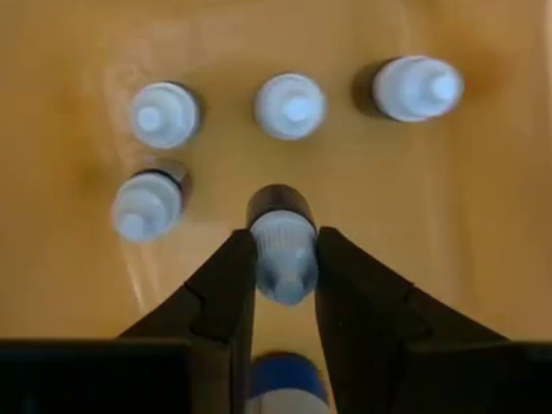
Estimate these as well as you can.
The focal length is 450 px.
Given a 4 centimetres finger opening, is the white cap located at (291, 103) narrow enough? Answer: yep
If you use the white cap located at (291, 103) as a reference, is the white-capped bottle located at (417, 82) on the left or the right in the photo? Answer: right
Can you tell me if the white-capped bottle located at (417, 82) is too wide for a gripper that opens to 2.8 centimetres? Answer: nope
